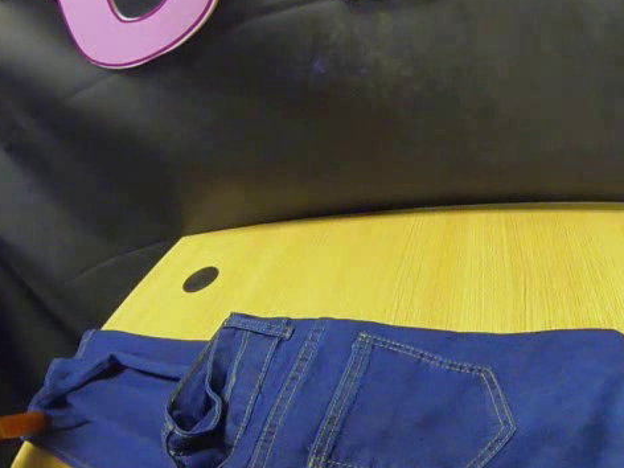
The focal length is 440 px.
Question: How far away does the back pocket at (414, 413) sit from the point where this was shot?
Answer: 25.6 cm.

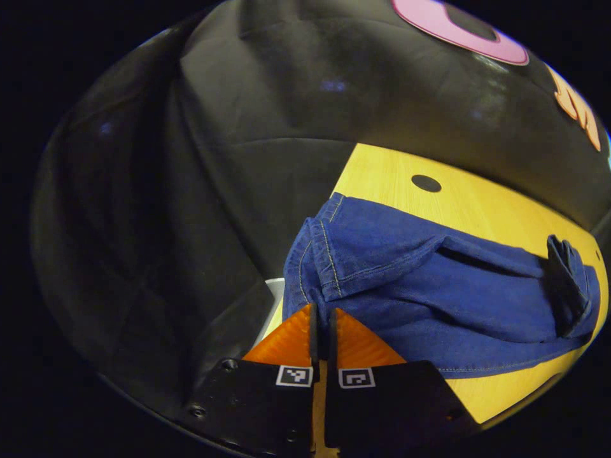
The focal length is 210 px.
Question: How far away does the wooden table at (468, 203) sit from the point where this was shot?
Answer: 26.1 cm.

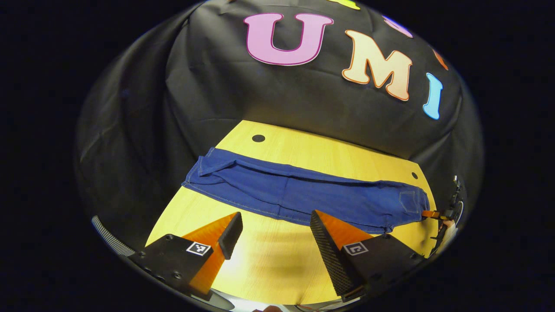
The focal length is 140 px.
Question: How far away does the cuffs at (208, 167) sit from the point where this was shot?
Answer: 40.0 cm.

